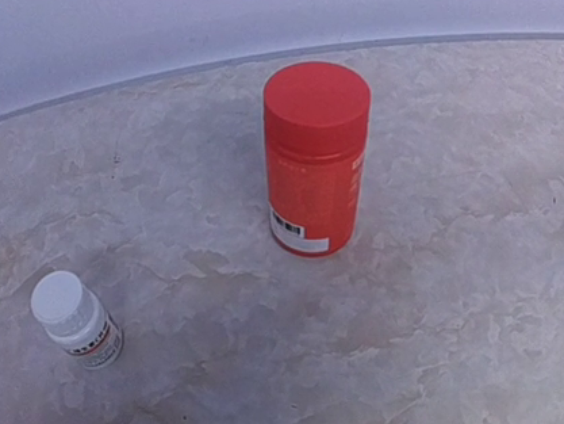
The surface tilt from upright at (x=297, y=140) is 0 degrees.
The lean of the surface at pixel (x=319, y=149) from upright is 0 degrees.
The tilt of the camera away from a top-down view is 39 degrees.
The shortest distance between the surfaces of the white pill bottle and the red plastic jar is 103 mm.
